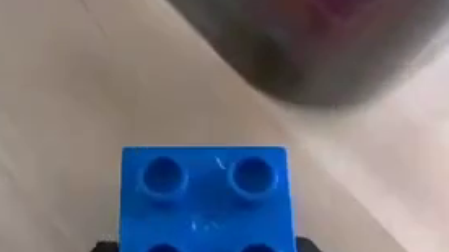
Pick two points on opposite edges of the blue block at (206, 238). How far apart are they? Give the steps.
True size: about 3.0 cm
Endpoints: (119, 238), (293, 238)
Size in the image = 293 - 119 = 174 px
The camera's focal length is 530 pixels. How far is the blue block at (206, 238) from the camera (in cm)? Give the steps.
Depth = focal length * true size / size in the image = 530 * 3.0 / 174 = 9.1 cm
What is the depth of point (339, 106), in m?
0.121
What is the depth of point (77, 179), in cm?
11.5
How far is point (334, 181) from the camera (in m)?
0.115
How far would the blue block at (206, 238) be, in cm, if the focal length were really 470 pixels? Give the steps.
Depth = focal length * true size / size in the image = 470 * 3.0 / 174 = 8.1 cm
